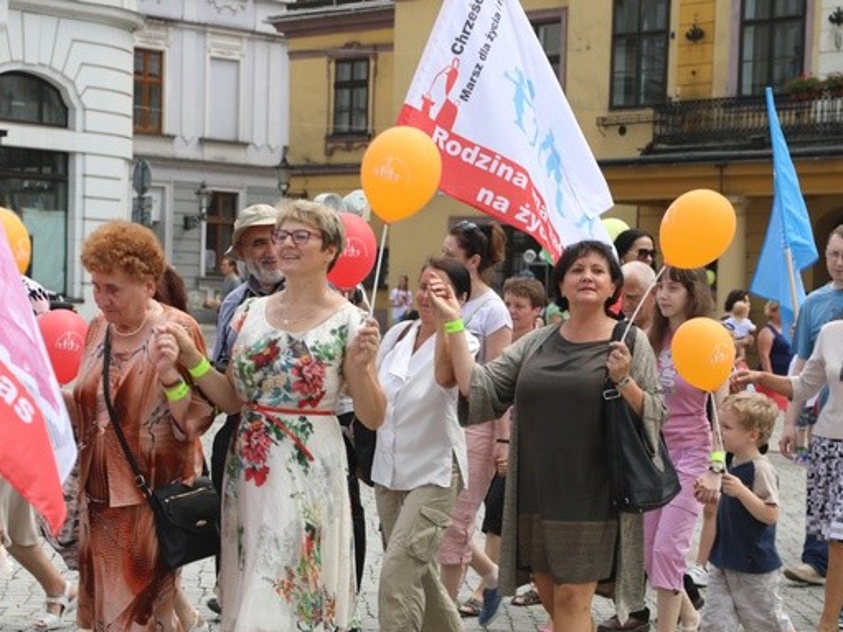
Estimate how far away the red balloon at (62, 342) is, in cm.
709.0
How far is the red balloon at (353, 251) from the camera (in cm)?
757.8
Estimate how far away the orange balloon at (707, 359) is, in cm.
687.5
